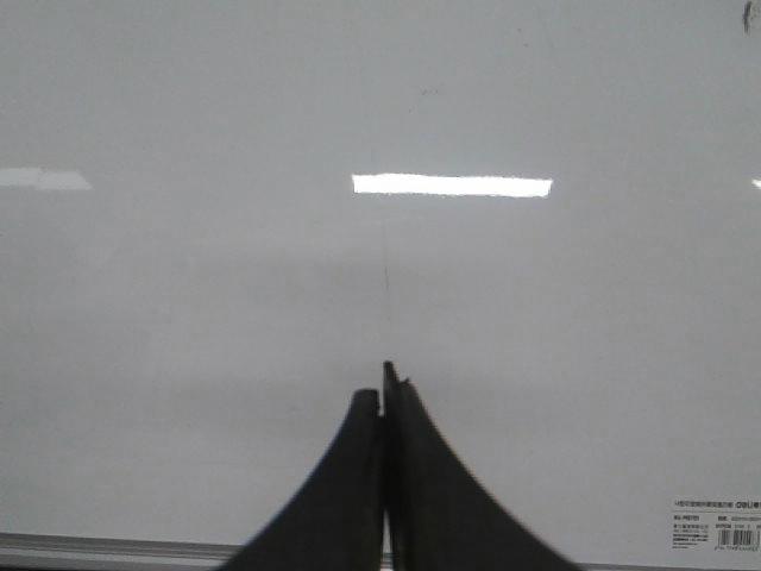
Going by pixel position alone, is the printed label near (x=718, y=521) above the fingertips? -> no
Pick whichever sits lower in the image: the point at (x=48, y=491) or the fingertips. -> the point at (x=48, y=491)
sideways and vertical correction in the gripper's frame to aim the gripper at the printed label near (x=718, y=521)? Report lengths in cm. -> 17.7cm to the right, then 16.3cm down
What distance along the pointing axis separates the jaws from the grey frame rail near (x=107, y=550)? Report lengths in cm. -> 15.4cm
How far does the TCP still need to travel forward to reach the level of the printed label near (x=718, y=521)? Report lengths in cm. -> 15.0cm
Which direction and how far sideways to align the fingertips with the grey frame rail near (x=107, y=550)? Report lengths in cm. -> 15.4cm to the left
